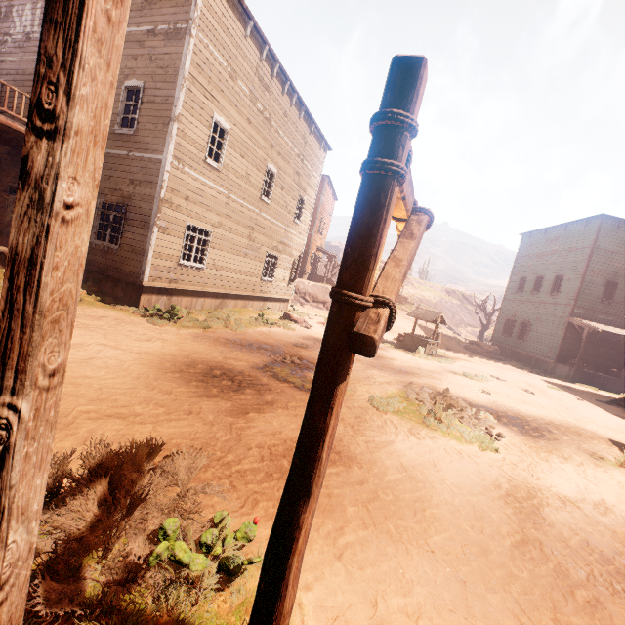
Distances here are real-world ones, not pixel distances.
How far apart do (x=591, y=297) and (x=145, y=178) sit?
26833mm

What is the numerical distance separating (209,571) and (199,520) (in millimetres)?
426

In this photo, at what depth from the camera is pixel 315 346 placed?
11.8 metres

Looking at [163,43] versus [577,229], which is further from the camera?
[577,229]

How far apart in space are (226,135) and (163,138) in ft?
9.12

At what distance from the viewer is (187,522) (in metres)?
2.52

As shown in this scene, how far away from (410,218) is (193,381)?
4982 millimetres

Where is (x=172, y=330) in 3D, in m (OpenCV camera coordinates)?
(-4.04, 0.52, 9.01)

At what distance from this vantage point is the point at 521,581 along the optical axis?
297cm

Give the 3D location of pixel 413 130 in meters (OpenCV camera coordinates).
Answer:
(0.47, -0.85, 1.46)

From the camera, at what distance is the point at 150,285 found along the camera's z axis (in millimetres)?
10461

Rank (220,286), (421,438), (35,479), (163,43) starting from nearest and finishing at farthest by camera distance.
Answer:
(35,479)
(421,438)
(163,43)
(220,286)

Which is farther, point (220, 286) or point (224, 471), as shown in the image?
point (220, 286)

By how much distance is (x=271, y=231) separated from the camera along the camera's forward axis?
16.9 metres

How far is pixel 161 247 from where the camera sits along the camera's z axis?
34.8 ft

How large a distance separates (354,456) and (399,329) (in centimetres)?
2050

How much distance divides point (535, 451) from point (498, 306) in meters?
67.5

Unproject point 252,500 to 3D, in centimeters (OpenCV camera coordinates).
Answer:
(-61, 191, 318)

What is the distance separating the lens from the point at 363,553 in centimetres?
286

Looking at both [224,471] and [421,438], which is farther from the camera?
[421,438]

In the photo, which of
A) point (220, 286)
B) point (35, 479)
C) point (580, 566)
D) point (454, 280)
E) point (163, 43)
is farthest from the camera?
point (454, 280)

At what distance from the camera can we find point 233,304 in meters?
15.5

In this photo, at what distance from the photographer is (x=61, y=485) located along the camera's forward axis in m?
2.36
